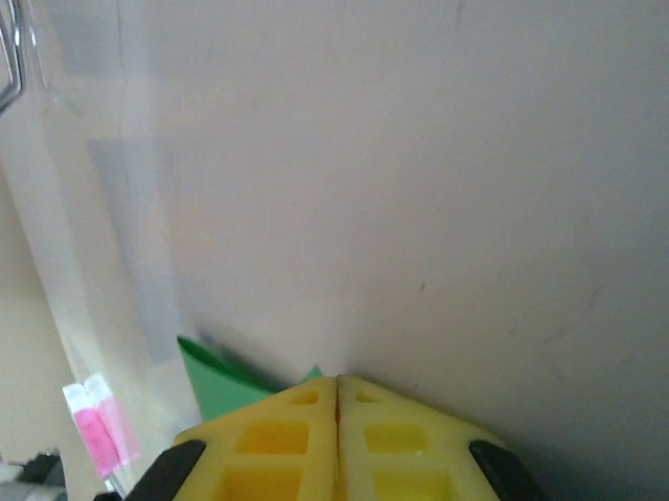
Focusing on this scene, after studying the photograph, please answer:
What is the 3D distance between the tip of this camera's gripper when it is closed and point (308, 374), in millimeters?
15

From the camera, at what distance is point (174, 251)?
0.512ft

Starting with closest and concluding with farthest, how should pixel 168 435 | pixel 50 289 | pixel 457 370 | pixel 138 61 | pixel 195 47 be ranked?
1. pixel 457 370
2. pixel 195 47
3. pixel 138 61
4. pixel 168 435
5. pixel 50 289

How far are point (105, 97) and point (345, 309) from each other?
147 millimetres

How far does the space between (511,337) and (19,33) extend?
319 millimetres

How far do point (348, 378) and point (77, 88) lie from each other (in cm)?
19.5

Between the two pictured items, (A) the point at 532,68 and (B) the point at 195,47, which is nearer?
(A) the point at 532,68

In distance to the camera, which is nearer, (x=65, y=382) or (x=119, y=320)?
(x=119, y=320)

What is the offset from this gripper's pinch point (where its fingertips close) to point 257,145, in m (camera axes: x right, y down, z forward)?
(-0.019, -0.058, 0.002)

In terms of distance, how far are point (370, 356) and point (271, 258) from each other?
3.7 cm

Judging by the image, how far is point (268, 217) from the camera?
0.332 ft

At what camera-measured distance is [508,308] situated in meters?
0.060

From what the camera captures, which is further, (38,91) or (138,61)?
(38,91)

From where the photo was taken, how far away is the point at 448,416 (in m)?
0.071

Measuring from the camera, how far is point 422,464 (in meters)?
0.058

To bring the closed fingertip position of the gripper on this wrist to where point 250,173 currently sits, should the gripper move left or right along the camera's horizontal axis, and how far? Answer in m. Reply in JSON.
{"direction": "left", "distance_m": 0.022}

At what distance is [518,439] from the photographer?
0.065 m

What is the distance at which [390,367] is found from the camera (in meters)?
0.083

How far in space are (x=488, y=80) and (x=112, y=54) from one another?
14.8 cm

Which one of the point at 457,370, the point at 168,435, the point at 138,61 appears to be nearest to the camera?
the point at 457,370

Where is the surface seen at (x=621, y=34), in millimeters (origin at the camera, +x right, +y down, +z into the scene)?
(30, -23, 42)

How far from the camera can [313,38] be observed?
2.93 inches

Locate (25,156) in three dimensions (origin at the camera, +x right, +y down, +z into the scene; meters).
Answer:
(-0.293, -0.090, 0.388)

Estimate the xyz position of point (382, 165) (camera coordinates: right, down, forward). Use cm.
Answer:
(0.9, -1.5, 7.1)

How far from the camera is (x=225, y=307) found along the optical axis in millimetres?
135

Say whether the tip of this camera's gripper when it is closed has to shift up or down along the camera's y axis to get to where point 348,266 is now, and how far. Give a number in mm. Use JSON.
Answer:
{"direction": "up", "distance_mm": 30}

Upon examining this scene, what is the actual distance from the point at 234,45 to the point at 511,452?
0.317ft
